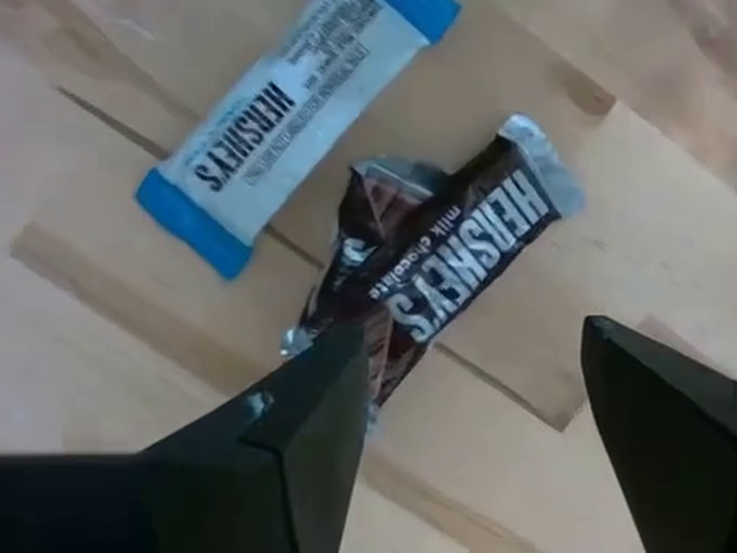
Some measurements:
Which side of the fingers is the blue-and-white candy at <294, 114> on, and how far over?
Estimate: 4.7 cm to the left.
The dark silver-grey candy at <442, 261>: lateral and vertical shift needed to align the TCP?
1.0 cm to the left and 0.7 cm up should do it.
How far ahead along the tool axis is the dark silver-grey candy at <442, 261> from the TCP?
Close to 2.7 cm.
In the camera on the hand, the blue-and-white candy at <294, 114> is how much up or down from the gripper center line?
Move 4.1 cm up.
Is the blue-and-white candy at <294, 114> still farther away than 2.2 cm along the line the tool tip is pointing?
Yes
